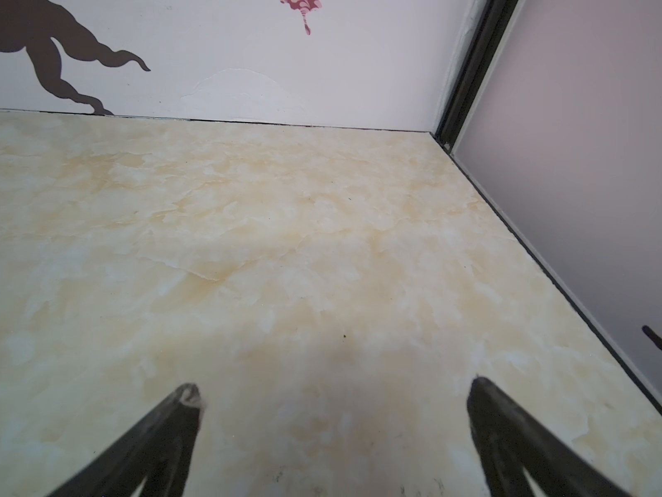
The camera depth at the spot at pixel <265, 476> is 16 centimetres.
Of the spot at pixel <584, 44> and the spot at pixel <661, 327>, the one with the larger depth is the spot at pixel <584, 44>.
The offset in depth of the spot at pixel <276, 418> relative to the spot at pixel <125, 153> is -15 centimetres.
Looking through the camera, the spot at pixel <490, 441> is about 8 centimetres away.
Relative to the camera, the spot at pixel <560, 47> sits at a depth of 32 centimetres.
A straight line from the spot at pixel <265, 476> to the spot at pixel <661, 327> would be 36 centimetres long.
